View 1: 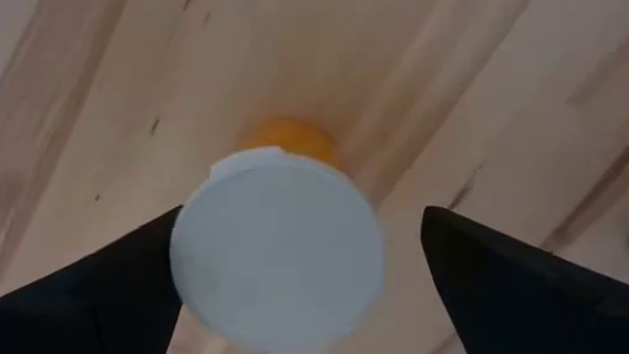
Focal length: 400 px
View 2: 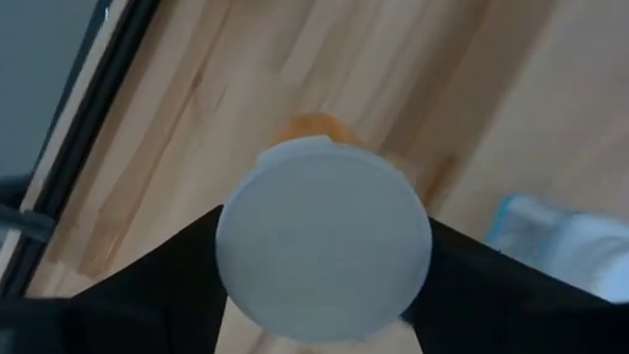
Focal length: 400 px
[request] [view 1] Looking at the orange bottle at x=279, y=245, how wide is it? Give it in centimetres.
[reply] Approximately 4.3 cm
